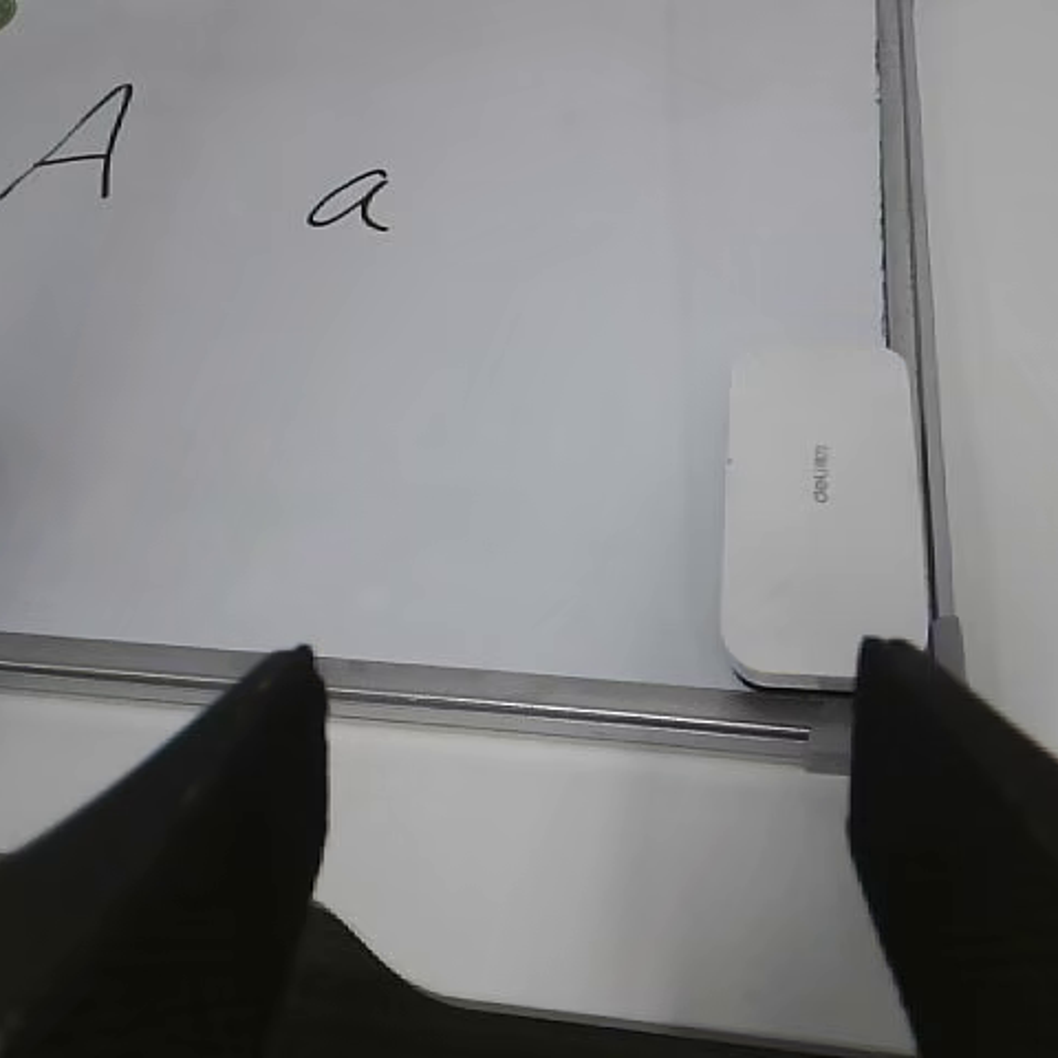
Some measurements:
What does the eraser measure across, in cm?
6.3 centimeters

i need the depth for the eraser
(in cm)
34.7 centimeters

